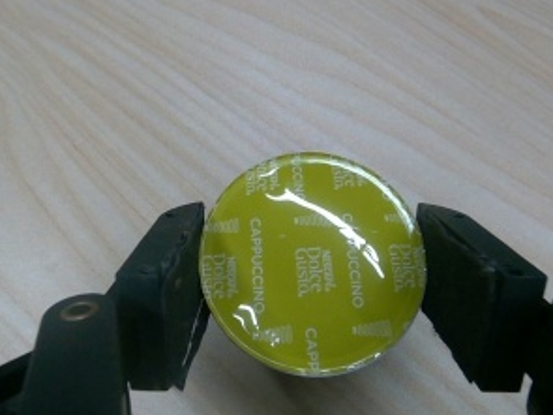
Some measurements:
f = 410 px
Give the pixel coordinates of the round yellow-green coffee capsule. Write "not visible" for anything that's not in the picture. [310, 263]
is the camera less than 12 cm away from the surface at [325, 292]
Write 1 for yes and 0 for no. 1
